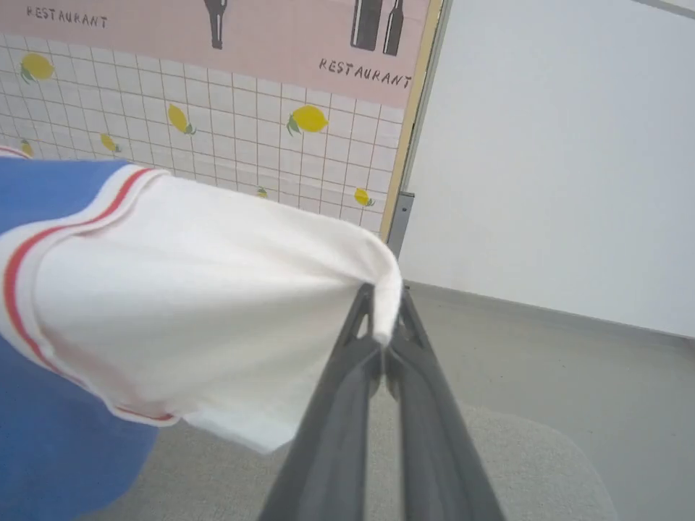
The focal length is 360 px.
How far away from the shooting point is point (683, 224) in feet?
2.572

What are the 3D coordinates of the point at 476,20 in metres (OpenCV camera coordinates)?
(0.241, -0.451, 0.642)

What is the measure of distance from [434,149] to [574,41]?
32.6 cm

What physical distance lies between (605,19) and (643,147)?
0.279m

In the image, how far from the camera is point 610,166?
0.742 meters

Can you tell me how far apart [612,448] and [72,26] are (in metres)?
1.353

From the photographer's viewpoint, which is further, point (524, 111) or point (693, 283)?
point (693, 283)

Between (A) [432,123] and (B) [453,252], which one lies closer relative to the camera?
(A) [432,123]

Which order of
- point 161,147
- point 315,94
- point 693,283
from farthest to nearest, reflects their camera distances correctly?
point 693,283
point 161,147
point 315,94

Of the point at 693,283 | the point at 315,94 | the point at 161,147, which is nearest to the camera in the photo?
the point at 315,94

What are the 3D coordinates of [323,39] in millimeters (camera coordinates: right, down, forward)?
(-38, -362, 578)

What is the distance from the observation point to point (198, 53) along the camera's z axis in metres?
0.625

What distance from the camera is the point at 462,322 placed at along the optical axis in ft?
3.227

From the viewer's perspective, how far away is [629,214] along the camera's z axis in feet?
2.604

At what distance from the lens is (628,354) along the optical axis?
3.186 feet

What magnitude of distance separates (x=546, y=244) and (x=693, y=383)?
0.600 metres

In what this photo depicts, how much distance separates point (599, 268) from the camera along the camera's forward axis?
0.886 metres

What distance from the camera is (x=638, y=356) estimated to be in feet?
3.172

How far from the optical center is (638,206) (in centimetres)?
78.1

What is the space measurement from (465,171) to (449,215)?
0.116 metres

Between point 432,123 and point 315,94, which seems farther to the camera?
point 432,123

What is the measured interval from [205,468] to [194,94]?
0.622 metres

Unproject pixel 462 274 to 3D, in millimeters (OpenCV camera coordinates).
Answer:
(321, 40, 968)
